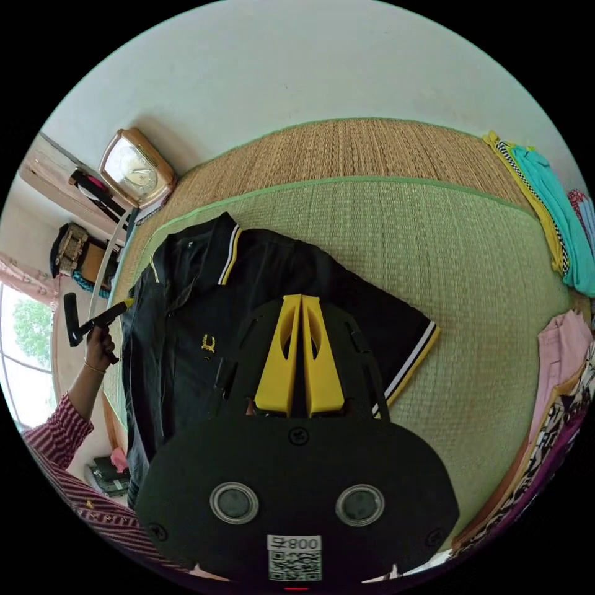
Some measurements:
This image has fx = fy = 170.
(1) Estimate depth: the spot at <420, 202>. (in cm) Digits only.
Solution: 20.5
(2) Estimate depth: the spot at <393, 167>. (in cm) Digits only.
Solution: 23.1
(3) Estimate depth: the spot at <372, 285>. (in cm) Digits only.
Solution: 20.1
(4) Estimate depth: the spot at <360, 312>. (in cm) Digits only.
Solution: 19.6
(5) Estimate depth: the spot at <199, 195>. (in cm) Digits only.
Solution: 39.4
(6) Estimate depth: the spot at <186, 274>. (in cm) Digits only.
Solution: 31.3
(7) How much distance lies between the spot at <401, 381> and the spot at <372, 285>, point to point (cm)? Digits only.
Solution: 11.7
